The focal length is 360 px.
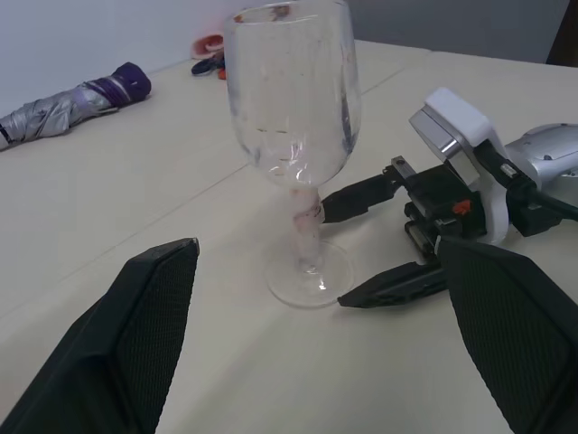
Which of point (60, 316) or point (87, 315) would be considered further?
point (60, 316)

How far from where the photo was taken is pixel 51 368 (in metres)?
0.056

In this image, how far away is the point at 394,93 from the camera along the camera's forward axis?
511 millimetres

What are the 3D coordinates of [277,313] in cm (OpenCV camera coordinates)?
(-0.9, 6.3, 24.3)

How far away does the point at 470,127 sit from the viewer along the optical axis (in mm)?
184

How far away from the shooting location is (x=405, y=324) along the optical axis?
229 mm

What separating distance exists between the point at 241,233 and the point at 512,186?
0.201 meters

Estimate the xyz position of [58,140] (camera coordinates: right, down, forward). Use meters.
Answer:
(-0.305, -0.106, 0.458)

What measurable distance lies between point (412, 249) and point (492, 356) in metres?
0.206

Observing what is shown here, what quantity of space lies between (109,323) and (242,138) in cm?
13.3

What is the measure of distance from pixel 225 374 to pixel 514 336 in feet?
0.586

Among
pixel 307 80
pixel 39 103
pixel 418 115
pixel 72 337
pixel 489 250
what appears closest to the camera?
pixel 72 337

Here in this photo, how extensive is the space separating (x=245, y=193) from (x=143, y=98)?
311 millimetres

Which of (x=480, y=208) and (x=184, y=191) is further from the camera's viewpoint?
(x=184, y=191)

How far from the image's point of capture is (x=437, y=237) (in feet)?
0.742

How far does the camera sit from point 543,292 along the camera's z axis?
0.066 m

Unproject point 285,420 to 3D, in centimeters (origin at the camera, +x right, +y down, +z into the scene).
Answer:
(-0.3, 10.8, 19.1)

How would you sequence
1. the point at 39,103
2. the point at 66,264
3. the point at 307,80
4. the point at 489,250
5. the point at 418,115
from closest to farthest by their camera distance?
1. the point at 489,250
2. the point at 307,80
3. the point at 418,115
4. the point at 66,264
5. the point at 39,103

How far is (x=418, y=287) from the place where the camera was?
219mm

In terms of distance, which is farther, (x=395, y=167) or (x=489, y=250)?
(x=395, y=167)

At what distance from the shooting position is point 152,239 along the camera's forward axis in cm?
30.5

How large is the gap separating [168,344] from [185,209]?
0.886 ft

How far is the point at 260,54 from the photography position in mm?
152
